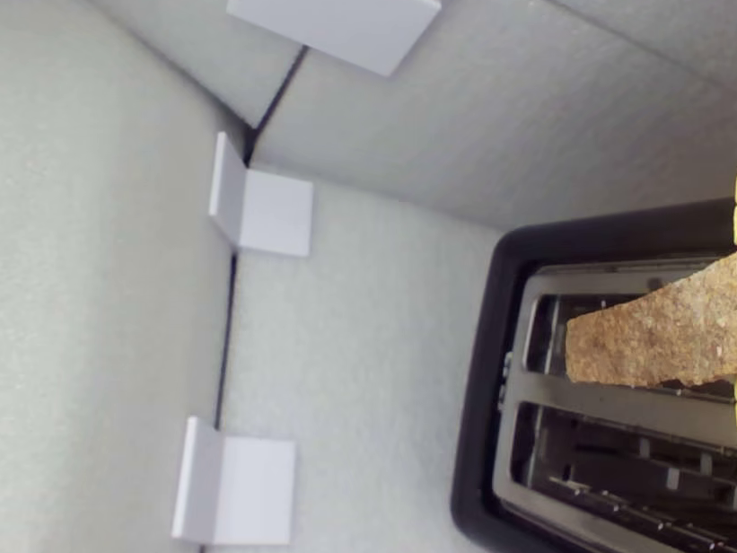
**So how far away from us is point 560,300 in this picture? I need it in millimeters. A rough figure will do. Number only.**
466

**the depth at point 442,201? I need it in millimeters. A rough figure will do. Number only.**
682

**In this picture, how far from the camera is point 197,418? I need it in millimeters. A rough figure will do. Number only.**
454

